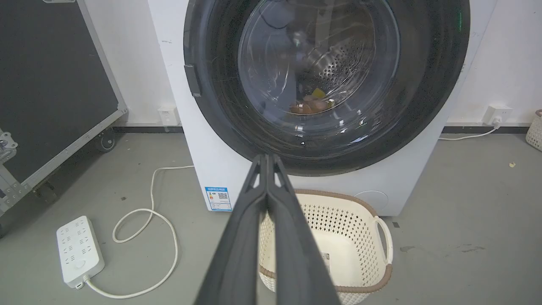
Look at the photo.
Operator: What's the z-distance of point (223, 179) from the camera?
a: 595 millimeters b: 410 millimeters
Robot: a: 595 millimeters
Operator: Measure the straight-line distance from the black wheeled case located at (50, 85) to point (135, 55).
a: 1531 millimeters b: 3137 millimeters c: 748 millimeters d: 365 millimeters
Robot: d: 365 millimeters
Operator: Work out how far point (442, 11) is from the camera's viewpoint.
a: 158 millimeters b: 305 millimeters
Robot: b: 305 millimeters
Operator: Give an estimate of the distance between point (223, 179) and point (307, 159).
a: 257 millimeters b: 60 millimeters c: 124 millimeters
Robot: a: 257 millimeters
